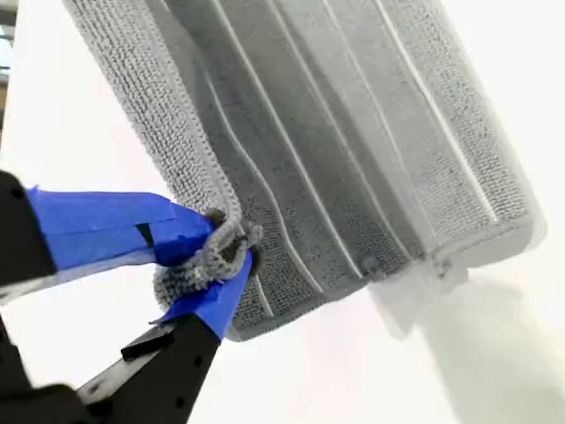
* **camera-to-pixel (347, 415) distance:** 228mm
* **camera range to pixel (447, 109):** 172mm
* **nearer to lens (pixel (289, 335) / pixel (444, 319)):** pixel (444, 319)
